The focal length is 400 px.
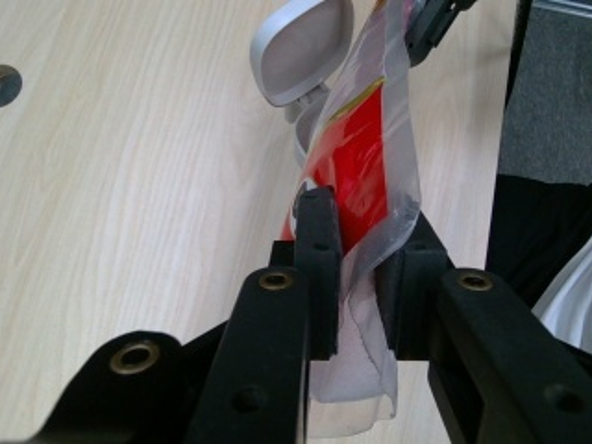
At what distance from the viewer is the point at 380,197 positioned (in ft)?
0.305

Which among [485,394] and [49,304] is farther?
[49,304]

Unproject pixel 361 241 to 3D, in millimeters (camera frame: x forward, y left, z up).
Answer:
(94, -16, -5)

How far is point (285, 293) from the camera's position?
74 millimetres

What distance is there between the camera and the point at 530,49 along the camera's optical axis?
1.094 meters

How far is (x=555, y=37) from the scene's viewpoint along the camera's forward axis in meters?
1.100

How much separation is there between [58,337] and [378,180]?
1.245 feet

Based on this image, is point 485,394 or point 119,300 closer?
point 485,394

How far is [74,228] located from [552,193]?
0.517 m

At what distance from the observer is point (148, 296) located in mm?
377

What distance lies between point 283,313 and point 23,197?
427 millimetres

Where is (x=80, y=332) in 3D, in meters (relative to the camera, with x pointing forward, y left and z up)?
(0.374, 0.192, -0.099)

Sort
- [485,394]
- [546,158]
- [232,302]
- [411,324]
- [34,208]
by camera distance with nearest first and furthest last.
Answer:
1. [485,394]
2. [411,324]
3. [232,302]
4. [34,208]
5. [546,158]

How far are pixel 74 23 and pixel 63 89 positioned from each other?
7.9 cm

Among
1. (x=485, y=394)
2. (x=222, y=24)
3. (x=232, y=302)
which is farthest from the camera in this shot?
(x=222, y=24)

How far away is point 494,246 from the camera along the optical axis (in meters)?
0.440

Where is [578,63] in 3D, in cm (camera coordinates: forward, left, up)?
(108.0, -80.6, 45.3)

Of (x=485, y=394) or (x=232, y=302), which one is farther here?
(x=232, y=302)

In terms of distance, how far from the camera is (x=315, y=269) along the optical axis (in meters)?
0.085

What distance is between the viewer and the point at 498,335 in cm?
6.1

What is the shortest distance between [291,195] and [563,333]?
30.3cm

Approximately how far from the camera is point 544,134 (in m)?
1.034

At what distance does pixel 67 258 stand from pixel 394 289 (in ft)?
1.254
